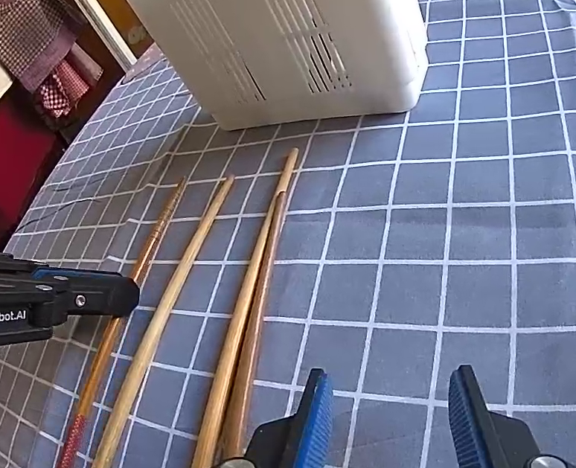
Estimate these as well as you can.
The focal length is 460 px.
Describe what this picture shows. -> Four thin wooden sticks lie on a grey cloth with white lines, in front of a white plastic container, with black robot gripper parts at the edges.
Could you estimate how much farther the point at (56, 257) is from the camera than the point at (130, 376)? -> 11.1 cm.
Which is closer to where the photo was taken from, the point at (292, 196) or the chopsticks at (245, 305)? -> The chopsticks at (245, 305).
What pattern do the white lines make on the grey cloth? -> Grid
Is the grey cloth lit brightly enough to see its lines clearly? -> Yes, it is well lit
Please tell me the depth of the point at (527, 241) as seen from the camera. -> 15.5 cm.
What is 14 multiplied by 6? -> 14 multiplied by 6 is 84.
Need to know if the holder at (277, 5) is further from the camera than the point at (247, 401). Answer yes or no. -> Yes.
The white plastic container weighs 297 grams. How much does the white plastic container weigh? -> 297 grams
